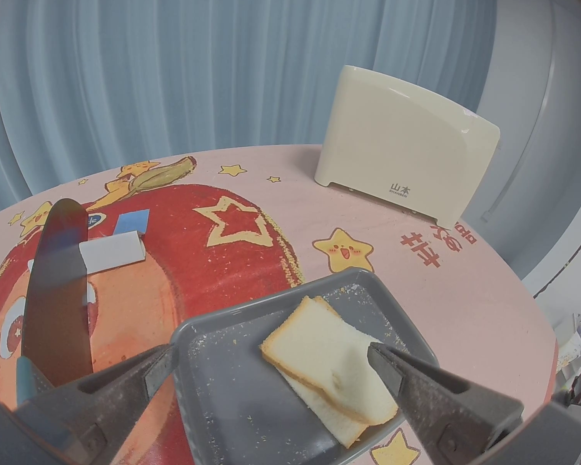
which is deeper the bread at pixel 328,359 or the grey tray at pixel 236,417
the bread
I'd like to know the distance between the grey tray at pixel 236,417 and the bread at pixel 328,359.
~2.4 inches
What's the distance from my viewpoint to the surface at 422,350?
~4.6 inches
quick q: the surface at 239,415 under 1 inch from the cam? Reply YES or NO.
NO
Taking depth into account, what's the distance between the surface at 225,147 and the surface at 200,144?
~4.4 inches
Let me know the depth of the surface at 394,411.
~2.9 inches
